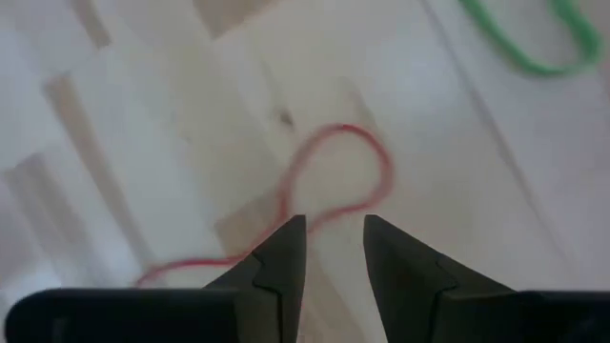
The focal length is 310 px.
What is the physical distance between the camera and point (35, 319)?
0.117 feet

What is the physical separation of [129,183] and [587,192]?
0.677ft

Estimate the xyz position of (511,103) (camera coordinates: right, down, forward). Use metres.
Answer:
(0.086, -0.030, 0.129)

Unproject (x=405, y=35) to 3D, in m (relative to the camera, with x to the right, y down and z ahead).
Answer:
(0.043, -0.059, 0.132)

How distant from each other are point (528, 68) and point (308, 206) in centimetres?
11.0

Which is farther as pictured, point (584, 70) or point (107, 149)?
point (107, 149)

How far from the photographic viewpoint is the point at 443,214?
0.135 meters

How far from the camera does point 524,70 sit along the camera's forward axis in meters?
0.128

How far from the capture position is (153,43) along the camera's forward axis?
0.146 metres

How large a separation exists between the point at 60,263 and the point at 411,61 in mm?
199

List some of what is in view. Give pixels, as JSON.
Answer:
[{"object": "red rubber band", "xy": [328, 191]}]

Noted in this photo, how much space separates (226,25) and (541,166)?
0.497 ft

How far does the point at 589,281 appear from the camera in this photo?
130 mm

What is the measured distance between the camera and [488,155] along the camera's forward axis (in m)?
0.131

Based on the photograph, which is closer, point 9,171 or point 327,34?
point 327,34

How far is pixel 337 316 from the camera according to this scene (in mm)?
143

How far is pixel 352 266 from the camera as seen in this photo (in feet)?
0.462
